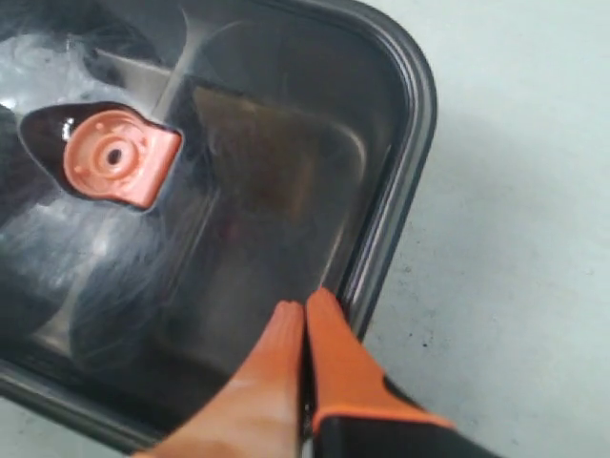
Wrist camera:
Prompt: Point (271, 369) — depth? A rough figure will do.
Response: Around 84 millimetres.

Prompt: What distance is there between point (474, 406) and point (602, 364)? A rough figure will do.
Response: Around 52 millimetres.

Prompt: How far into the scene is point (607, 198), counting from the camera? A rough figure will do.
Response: Around 195 millimetres.

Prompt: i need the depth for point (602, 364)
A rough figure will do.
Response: Around 181 millimetres.

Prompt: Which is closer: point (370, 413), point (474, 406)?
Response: Point (370, 413).

